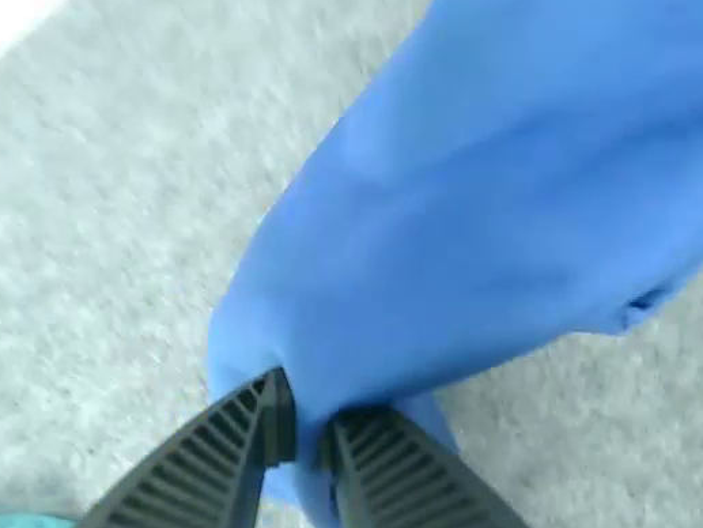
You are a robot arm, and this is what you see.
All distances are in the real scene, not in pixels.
How far from the spot at pixel <233, 78> is the spot at pixel <301, 147>? Reply in plain English. -> The spot at pixel <301, 147> and the spot at pixel <233, 78> sit about 6.6 centimetres from each other.
Which of the two, the spot at pixel <698, 376> or the spot at pixel <204, 485>, is further from the camera? Reply in plain English. -> Of the spot at pixel <698, 376> and the spot at pixel <204, 485>, the one farther from the camera is the spot at pixel <698, 376>.
Work out how far the spot at pixel <301, 147> is from the camera's viewpoint. Reply in plain English. -> From the lens, the spot at pixel <301, 147> is about 36.4 centimetres away.
Estimate, in the real 3D scene, the distance from the spot at pixel <254, 74> to the spot at pixel <218, 494>. Reply in plain English. -> In the real scene, the spot at pixel <254, 74> and the spot at pixel <218, 494> are separated by 32.9 centimetres, point to point.
Guess how far the spot at pixel <254, 74> is from the lens. Reply in plain English. -> The photo places the spot at pixel <254, 74> at a depth of 38.1 centimetres.
Say the depth of the spot at pixel <142, 325>. Reply in plain English. -> The spot at pixel <142, 325> has a depth from the camera of 35.3 centimetres.
Is the spot at pixel <218, 494> nearer to the camera than the spot at pixel <233, 78>, or the other way round? Reply in plain English. -> Depth-wise, of the spot at pixel <233, 78> and the spot at pixel <218, 494>, the nearer is the spot at pixel <218, 494>.
